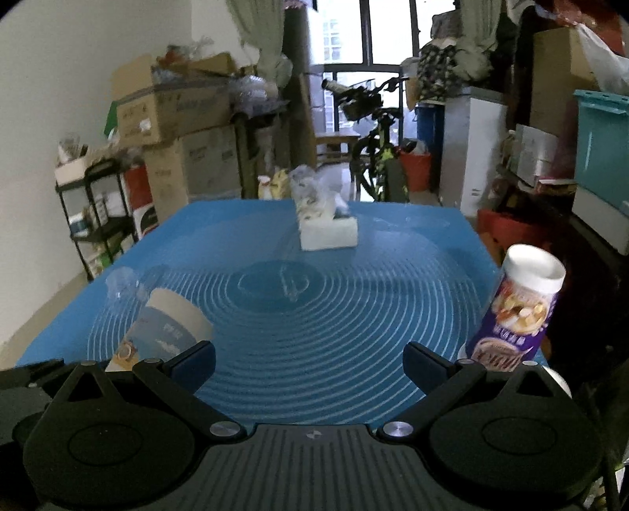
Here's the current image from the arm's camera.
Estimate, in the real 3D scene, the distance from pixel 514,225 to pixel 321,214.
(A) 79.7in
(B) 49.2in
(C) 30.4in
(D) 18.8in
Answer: (C) 30.4in
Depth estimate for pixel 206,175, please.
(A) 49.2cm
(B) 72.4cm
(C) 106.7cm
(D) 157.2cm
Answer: (C) 106.7cm
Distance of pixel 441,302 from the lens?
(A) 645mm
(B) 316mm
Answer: (B) 316mm
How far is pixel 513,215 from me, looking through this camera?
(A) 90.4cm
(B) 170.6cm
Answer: (A) 90.4cm
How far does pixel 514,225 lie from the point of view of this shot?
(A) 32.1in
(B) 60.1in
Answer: (A) 32.1in
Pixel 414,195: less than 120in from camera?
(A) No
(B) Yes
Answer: (B) Yes
